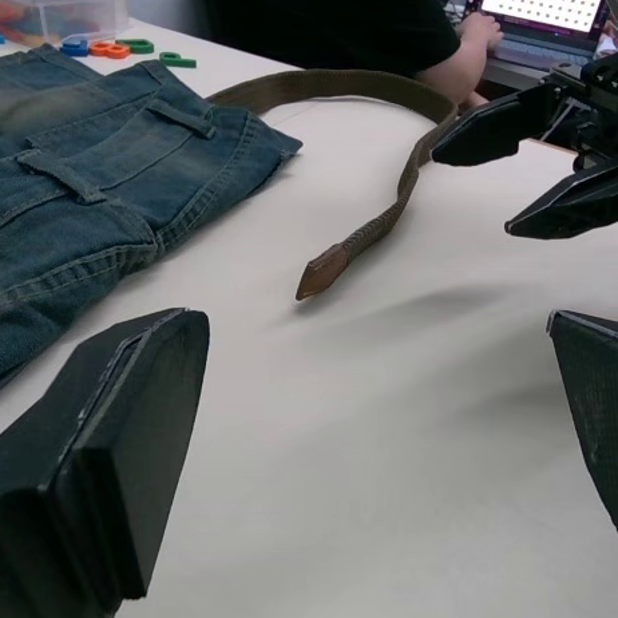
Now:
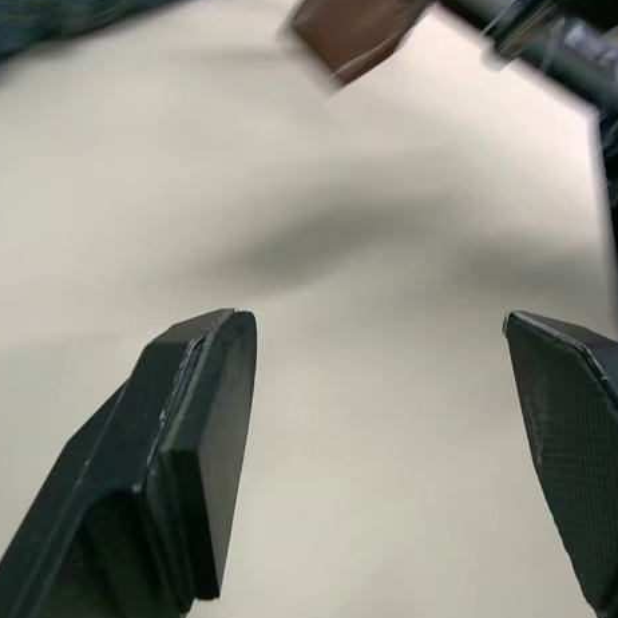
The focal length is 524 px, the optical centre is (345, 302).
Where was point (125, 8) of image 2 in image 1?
[226, 197]
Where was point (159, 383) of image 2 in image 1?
on the gripper
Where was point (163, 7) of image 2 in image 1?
[259, 182]
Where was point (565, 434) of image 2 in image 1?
on the gripper
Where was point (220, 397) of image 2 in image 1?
on the gripper
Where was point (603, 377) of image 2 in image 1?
on the gripper
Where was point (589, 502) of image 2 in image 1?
on the gripper
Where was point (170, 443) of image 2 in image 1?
on the gripper
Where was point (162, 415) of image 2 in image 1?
on the gripper
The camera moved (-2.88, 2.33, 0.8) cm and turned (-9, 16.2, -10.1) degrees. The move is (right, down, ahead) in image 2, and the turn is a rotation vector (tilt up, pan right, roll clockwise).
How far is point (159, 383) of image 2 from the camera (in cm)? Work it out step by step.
Match in image 1: it moves with the camera, so can't triangulate
Estimated depth ≈ 6.3 cm
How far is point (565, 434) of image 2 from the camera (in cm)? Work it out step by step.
Match in image 1: it moves with the camera, so can't triangulate
Estimated depth ≈ 7.3 cm
